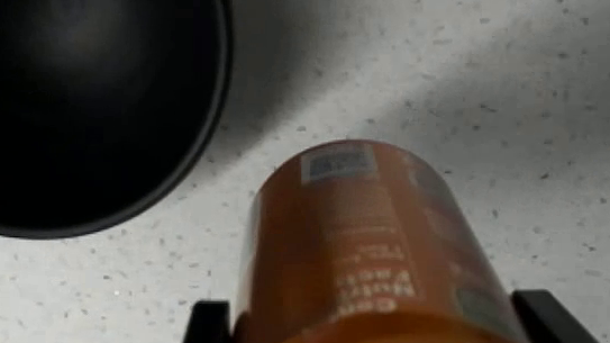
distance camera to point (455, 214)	7.1 inches
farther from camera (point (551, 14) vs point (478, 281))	point (551, 14)
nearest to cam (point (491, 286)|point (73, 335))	point (491, 286)
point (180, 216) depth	12.2 inches
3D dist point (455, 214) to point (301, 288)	2.0 inches
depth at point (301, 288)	5.7 inches
